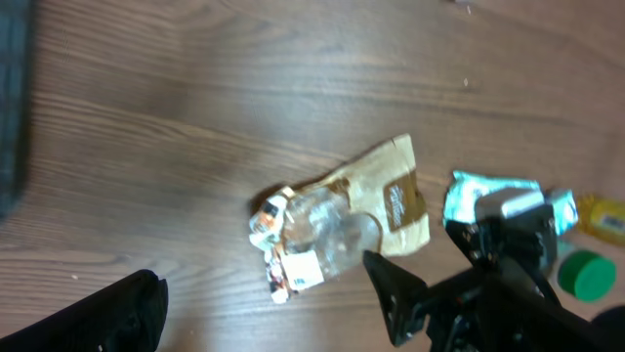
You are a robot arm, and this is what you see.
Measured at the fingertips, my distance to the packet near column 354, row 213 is 28.2 centimeters.
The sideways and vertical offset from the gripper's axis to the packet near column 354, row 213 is 4.8 centimeters right and 13.0 centimeters down.
